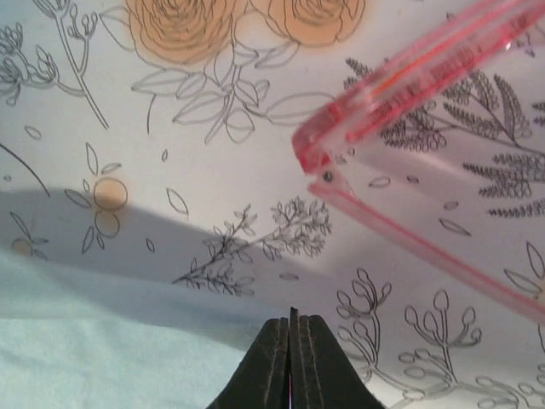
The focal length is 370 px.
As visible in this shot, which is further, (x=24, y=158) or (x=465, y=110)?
(x=24, y=158)

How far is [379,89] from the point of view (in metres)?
0.10

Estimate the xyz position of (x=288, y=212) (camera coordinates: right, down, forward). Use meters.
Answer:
(0.005, 0.002, 0.109)

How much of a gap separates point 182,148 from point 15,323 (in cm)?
9.0

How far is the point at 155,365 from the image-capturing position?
124mm

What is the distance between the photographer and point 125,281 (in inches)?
4.92

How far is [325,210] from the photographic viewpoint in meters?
0.11

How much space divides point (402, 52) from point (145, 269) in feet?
0.34

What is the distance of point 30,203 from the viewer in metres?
0.13

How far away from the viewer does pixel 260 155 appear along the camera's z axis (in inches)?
4.32

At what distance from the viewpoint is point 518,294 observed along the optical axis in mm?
96

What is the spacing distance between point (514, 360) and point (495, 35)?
8.8 centimetres

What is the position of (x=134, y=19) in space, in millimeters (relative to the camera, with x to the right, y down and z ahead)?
(-42, -57, 115)

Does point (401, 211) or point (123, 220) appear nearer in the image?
point (401, 211)

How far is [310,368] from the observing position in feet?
0.22

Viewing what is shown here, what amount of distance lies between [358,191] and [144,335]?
8.5 centimetres

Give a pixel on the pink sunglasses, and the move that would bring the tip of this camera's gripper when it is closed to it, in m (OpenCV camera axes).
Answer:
(411, 87), offset (0.031, -0.067, 0.003)
